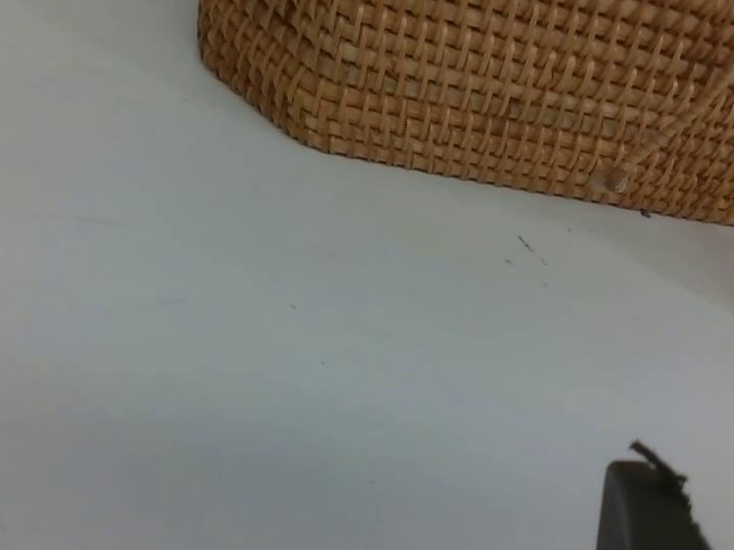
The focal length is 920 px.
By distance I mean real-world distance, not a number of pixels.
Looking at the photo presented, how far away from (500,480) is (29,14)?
0.23 m

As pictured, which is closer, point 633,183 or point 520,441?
point 520,441

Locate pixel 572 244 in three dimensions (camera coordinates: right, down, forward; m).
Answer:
(0.074, -0.011, 0.331)

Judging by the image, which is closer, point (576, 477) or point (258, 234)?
point (576, 477)

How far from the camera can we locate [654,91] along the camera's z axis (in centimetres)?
31.2

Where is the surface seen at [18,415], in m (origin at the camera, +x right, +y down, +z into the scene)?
(-0.083, 0.034, 0.223)

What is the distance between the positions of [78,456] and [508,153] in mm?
183

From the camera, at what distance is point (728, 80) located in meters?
0.31

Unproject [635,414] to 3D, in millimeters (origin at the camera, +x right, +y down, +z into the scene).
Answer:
(82, 42, 279)

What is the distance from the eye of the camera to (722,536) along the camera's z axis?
255mm

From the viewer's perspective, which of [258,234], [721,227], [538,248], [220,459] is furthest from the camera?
[721,227]

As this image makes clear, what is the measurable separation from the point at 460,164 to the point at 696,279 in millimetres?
96

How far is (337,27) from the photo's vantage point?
292mm

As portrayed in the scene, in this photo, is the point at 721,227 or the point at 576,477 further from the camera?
the point at 721,227

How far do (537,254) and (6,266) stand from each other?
0.561ft

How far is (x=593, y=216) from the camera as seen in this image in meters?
0.35

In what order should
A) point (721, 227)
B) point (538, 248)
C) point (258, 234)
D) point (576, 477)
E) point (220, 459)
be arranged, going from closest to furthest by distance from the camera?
point (220, 459) < point (576, 477) < point (258, 234) < point (538, 248) < point (721, 227)

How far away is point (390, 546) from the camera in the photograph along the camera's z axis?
0.22 m

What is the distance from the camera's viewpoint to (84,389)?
0.23 metres

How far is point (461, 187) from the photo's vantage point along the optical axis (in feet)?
1.10

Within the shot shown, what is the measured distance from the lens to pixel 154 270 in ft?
0.88

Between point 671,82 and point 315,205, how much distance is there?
0.13 m

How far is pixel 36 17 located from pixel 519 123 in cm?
17.6
